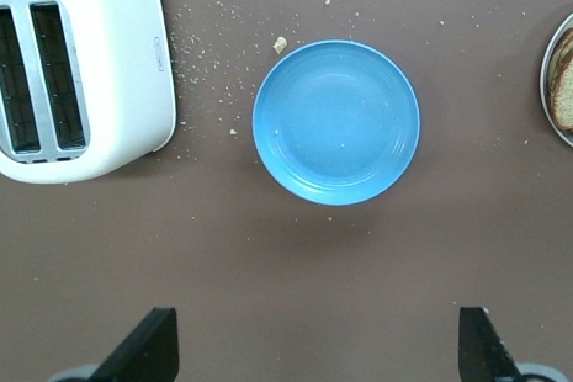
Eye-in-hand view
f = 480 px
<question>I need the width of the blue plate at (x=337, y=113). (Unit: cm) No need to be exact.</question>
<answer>20 centimetres</answer>
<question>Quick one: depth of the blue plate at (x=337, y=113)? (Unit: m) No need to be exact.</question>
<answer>0.58 metres</answer>
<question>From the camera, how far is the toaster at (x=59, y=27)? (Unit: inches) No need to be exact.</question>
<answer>17 inches</answer>
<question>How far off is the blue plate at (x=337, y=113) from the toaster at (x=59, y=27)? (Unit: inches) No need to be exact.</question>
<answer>12 inches</answer>
